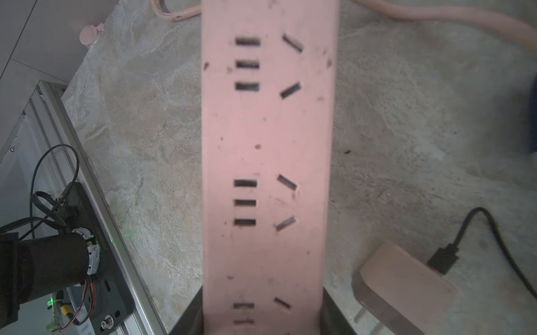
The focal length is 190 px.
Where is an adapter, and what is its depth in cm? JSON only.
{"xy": [404, 281], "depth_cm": 11.9}
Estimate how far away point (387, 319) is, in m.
0.122
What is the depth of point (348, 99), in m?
0.159
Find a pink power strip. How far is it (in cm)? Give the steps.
Position in the image: (267, 130)
Edges: (202, 167), (330, 167)
Span in the image = 330 - 202 = 128 px
True span ≈ 4.2 cm
Distance from the camera = focal length * true span / span in the image = 190 * 4.2 / 128 = 6.2 cm
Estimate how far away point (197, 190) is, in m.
0.211
